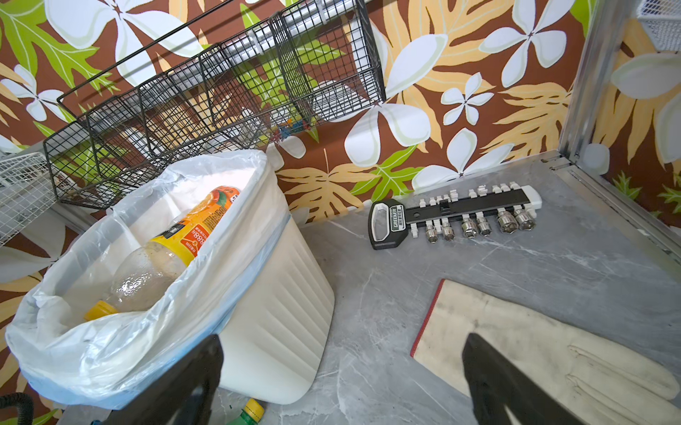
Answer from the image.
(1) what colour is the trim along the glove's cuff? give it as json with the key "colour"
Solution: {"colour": "red"}
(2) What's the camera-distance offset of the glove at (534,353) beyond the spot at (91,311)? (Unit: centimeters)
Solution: ~6.0 cm
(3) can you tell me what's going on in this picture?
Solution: a lined white bin with an empty plastic bottle in it sits on a grey surface near a work glove and a rail of metal fittings, with wire baskets and a floral wall behind.
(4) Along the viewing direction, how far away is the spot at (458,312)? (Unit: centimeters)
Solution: ~35.9 cm
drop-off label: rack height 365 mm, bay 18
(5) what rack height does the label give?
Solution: the label gives a rack height of 365 mm.
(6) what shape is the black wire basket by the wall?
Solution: it's a long rectangular shape with open mesh sides.
